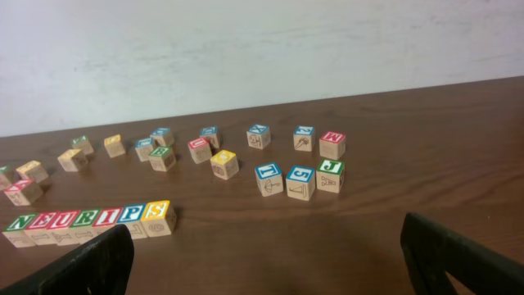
Trimming a strip off just one side edge, which side, right or left, would you crop to cut out the green block seen at (330,166) but keep the yellow-faced cube seen at (224,161)? Answer: right
Copying the photo's arrangement of the yellow-faced cube seen at (224,161) and the green block seen at (330,166) onto a shelf, which side would the green block seen at (330,166) occupy, right or left? Answer: right
